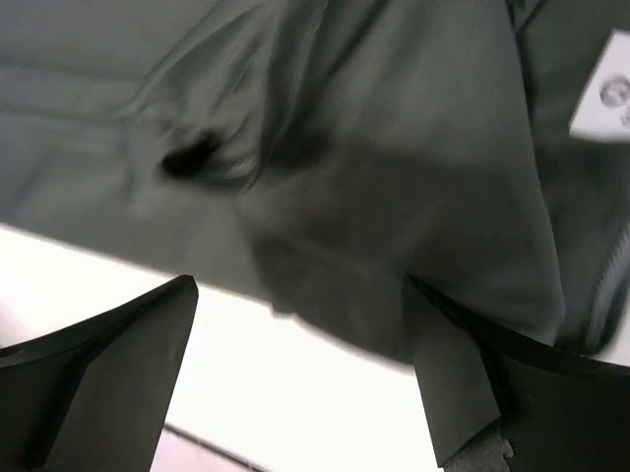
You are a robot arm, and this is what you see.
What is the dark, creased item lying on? A white surface
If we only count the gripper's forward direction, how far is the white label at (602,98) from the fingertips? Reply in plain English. Roughly 1.7 centimeters ahead of the tips.
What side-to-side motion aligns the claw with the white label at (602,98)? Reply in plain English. For the white label at (602,98): 8.6 centimeters to the right.
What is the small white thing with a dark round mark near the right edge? It looks like a white label or tag with a dark ring-shaped mark on it.
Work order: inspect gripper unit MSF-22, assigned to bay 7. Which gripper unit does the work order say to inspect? MSF-22
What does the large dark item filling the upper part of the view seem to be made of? Dark fabric
